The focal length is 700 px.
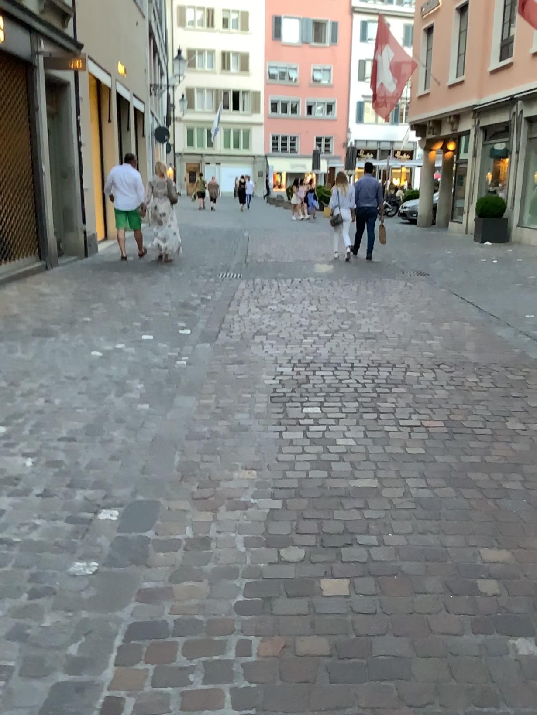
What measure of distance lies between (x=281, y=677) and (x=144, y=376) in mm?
2976

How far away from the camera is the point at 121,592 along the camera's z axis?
2.28 meters

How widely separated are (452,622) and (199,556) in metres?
0.90

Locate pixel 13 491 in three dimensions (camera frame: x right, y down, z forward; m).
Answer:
(-1.09, 0.57, 2.99)

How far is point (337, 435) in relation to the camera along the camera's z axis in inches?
144

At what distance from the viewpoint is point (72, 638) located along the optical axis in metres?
2.06

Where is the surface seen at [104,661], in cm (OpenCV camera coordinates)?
(-45, 85, 195)

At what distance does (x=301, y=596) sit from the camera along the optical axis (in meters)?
2.22

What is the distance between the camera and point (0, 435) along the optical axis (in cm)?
356

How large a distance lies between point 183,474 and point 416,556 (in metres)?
1.20

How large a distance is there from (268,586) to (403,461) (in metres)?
1.23

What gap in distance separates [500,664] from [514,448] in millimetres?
1717

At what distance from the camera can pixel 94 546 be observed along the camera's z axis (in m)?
2.57

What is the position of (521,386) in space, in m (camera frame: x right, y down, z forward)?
(1.66, 0.19, 4.55)

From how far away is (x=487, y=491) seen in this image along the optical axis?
117 inches

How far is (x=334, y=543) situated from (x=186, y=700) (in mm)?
908

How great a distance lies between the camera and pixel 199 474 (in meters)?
3.21

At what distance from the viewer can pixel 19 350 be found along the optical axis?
4.96 meters
